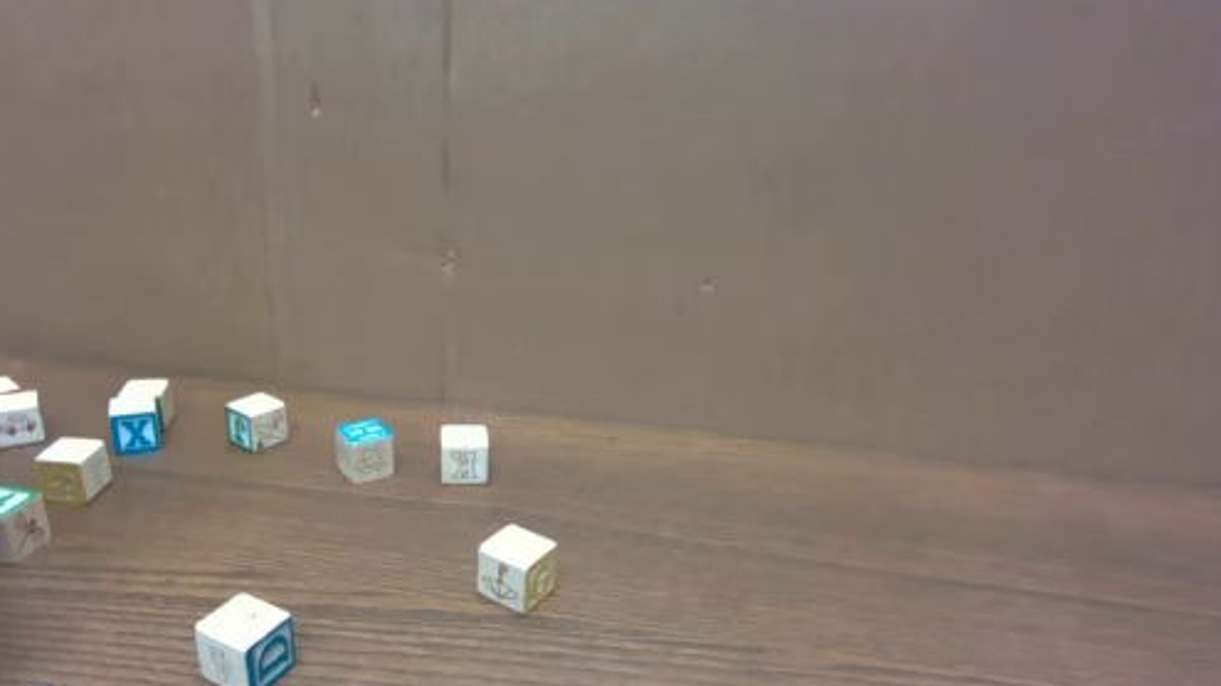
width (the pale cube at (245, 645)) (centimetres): 4.4
